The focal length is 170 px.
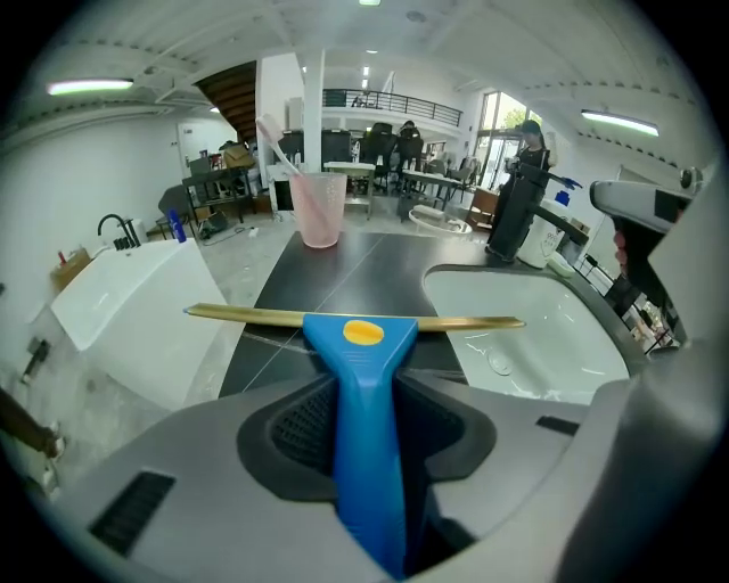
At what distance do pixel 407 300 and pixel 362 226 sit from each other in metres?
2.526

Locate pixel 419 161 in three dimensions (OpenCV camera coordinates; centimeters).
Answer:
(95.3, -214.7, 245.3)

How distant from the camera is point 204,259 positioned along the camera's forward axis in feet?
5.509

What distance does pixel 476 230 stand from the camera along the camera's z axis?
294.1cm

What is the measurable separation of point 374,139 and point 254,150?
2.685 metres

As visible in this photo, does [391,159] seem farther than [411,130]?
Yes

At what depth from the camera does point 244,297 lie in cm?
130.2

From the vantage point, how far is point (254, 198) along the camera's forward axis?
265.9 centimetres

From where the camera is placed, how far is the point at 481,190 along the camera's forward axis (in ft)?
8.310

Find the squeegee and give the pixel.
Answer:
(362, 366)

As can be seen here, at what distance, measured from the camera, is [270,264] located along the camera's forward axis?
5.471 ft

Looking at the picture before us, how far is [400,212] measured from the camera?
298.5 cm

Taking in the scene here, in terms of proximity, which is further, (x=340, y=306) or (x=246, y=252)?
(x=246, y=252)

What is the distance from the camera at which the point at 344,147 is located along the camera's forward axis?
95.71 inches

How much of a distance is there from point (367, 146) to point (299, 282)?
10.522ft

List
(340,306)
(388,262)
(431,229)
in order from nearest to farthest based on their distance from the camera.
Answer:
(340,306), (388,262), (431,229)

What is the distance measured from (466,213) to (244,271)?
3.859m

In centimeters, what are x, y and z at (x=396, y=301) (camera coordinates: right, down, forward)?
(3.9, 1.4, 19.5)
